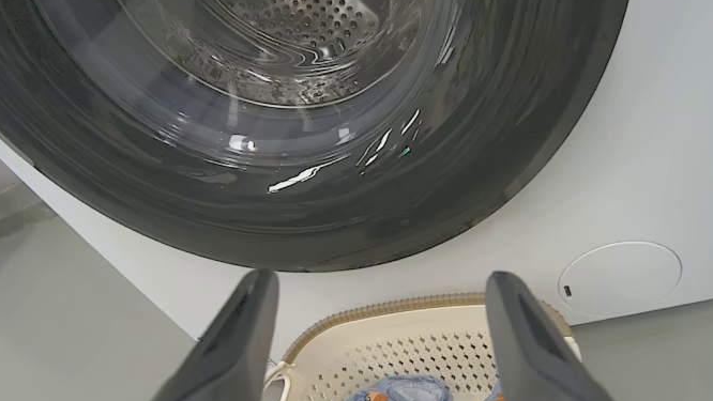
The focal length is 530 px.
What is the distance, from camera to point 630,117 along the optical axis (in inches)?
15.01

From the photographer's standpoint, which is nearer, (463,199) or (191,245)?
(463,199)

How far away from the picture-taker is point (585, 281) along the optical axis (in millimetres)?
495

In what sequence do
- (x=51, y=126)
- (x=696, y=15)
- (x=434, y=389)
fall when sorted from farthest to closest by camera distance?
(x=434, y=389) > (x=51, y=126) > (x=696, y=15)

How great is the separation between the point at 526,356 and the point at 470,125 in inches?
11.59

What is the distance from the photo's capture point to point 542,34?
0.312 meters

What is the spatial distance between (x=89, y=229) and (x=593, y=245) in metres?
0.483

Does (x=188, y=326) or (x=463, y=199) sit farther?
(x=188, y=326)

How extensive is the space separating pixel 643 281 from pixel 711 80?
20.6 centimetres

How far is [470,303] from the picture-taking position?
493 mm

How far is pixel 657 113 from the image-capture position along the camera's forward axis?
1.235ft

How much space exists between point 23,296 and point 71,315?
0.291 metres

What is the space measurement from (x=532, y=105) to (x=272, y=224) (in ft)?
0.762

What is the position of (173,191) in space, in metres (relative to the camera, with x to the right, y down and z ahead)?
(-0.155, -0.007, 0.453)

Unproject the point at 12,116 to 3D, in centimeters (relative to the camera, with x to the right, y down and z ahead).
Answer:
(-26.9, -6.6, 41.4)

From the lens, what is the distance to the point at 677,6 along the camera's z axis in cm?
32.8

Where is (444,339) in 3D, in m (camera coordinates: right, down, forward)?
(0.089, 0.139, 0.526)

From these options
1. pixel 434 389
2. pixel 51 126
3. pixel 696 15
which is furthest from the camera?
pixel 434 389

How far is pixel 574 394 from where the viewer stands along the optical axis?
76 mm

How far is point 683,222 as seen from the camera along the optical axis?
437 mm

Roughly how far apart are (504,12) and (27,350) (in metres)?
1.153

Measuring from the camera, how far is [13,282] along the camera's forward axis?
1385 mm
